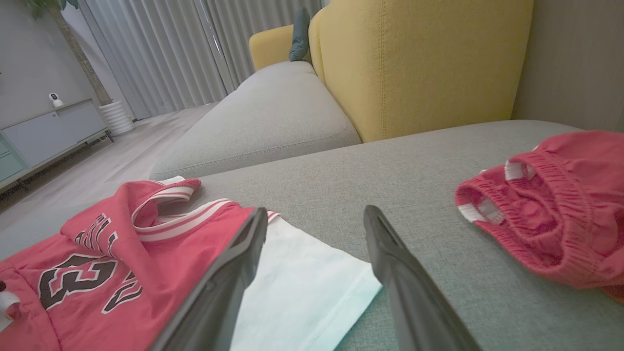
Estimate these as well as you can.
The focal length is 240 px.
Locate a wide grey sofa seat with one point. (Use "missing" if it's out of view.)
(419, 160)
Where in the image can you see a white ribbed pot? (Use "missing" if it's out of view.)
(117, 117)
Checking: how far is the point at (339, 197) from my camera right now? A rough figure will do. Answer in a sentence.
I'd say 26 cm.
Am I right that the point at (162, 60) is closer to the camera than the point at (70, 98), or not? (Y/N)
N
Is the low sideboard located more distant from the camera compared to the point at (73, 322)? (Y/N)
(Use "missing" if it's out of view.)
Y
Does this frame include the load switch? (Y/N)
N
